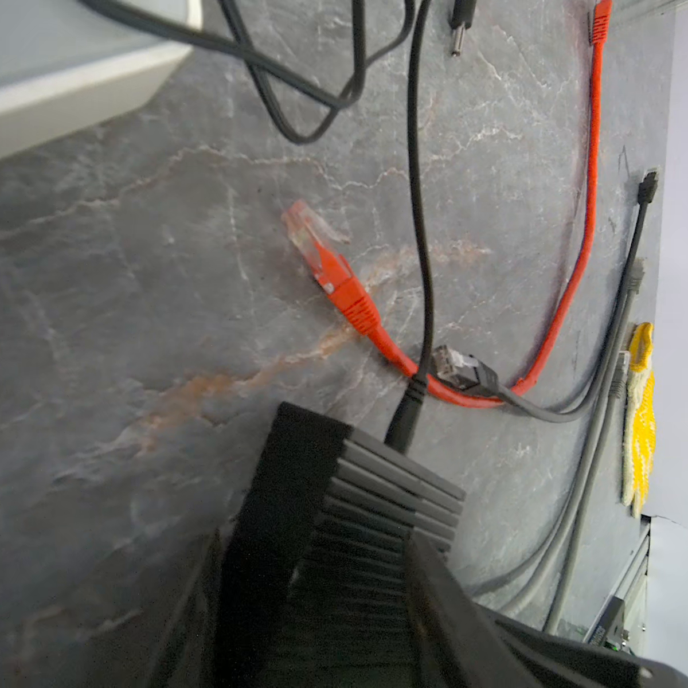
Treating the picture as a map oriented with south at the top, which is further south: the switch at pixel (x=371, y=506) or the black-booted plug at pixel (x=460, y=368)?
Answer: the black-booted plug
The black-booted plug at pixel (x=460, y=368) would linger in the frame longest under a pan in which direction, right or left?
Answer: right
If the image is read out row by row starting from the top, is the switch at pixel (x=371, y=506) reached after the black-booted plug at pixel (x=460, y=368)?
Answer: yes
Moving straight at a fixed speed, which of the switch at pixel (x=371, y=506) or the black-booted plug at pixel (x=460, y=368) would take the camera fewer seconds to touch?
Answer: the switch
